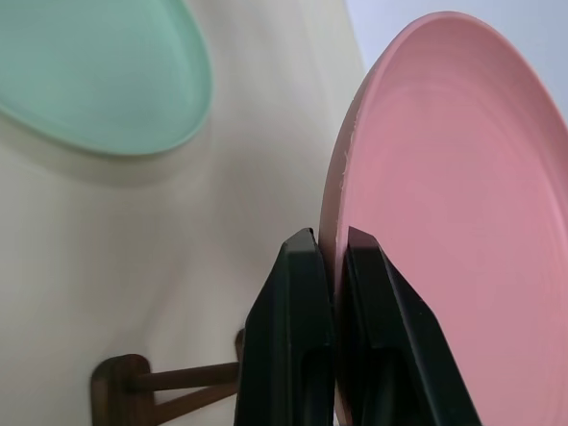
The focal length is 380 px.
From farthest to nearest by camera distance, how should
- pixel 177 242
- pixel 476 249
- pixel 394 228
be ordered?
pixel 177 242
pixel 476 249
pixel 394 228

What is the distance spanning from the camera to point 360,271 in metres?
0.073

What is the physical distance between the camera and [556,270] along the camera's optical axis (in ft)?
0.640

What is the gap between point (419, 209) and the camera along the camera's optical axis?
0.144m

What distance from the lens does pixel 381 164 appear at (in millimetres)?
133

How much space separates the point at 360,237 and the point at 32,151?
190 mm

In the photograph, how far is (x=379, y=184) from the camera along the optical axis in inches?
5.17

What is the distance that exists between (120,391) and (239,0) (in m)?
0.384

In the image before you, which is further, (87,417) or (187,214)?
(187,214)

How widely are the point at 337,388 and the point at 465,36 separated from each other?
0.463ft

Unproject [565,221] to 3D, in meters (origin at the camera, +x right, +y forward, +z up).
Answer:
(0.150, 0.199, -0.005)

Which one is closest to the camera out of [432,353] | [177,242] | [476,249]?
[432,353]

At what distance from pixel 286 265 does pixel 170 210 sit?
0.638 ft

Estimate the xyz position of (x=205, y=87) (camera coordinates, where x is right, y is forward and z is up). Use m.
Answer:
(-0.064, 0.307, 0.101)

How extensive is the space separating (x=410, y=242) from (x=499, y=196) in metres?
0.076

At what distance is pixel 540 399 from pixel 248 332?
16.8 cm

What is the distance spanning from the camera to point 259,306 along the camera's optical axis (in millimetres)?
70

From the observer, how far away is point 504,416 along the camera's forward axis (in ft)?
0.502

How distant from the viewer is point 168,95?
0.921 ft

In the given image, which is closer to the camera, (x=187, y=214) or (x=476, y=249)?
(x=476, y=249)

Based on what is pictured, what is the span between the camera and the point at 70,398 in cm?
18.1

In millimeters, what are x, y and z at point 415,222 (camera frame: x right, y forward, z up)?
(49, 141, -4)

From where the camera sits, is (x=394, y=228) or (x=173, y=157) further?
(x=173, y=157)
